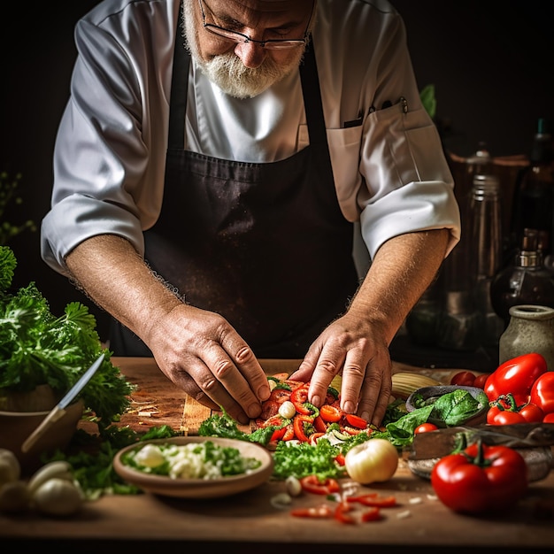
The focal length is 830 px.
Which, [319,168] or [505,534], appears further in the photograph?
[319,168]

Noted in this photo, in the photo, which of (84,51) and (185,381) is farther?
(84,51)

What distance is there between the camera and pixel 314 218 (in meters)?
2.84

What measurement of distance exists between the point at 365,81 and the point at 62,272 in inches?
45.7

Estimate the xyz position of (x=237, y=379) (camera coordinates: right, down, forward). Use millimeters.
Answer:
(-99, 256, 2074)

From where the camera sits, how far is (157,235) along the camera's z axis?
279 centimetres

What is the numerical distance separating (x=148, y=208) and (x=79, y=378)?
37.5 inches

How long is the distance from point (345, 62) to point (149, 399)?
4.16 ft

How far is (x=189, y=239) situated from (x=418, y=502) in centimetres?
137

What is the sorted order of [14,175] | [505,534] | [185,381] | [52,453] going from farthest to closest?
[14,175] → [185,381] → [52,453] → [505,534]

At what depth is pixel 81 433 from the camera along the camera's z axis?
196cm

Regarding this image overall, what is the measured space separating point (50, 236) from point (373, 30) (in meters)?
1.27

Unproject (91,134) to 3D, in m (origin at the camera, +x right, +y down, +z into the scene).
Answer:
(-0.57, -0.44, 2.53)

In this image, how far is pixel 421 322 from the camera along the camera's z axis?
3.12m

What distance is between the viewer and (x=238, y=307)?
2814 mm

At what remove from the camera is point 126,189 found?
2.60 meters

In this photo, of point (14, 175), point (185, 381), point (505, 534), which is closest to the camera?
point (505, 534)

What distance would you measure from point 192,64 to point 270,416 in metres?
1.20

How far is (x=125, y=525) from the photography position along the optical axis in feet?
4.98

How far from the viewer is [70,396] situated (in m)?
1.74

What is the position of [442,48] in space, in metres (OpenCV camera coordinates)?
(0.79, -1.09, 3.94)

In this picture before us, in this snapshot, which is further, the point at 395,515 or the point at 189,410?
the point at 189,410

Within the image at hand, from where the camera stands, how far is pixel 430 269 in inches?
101
